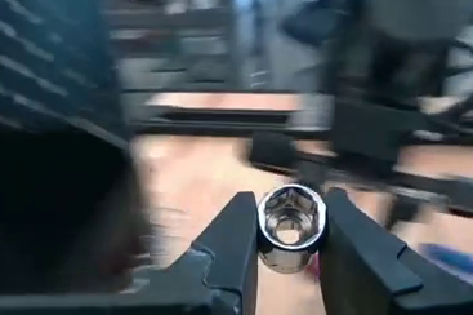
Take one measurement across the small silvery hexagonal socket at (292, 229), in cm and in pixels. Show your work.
True size ≈ 2.0 cm
Endpoints: (292, 183), (292, 273)
Size in the image = 273 - 183 = 90 px
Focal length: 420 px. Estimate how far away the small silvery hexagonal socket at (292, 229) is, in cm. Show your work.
Distance = focal length × true size / size in the image = 420 × 2.0 / 90 = 9.3 cm
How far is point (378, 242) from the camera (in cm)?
7.5
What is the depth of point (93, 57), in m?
0.335
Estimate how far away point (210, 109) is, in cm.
81.0
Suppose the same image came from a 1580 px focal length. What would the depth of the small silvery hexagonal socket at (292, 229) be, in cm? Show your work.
Distance = focal length × true size / size in the image = 1580 × 2.0 / 90 = 35.1 cm
